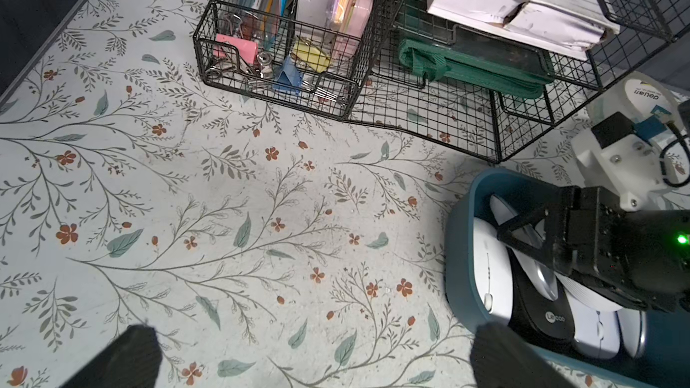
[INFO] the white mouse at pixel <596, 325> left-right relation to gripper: right
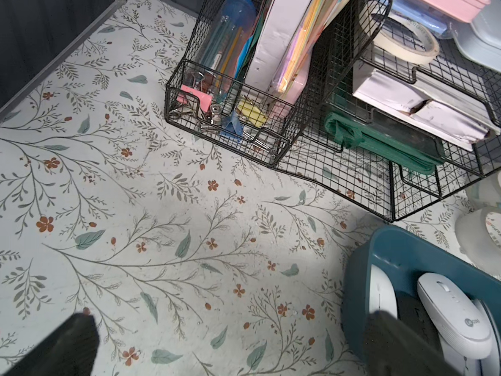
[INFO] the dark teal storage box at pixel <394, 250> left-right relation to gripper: right
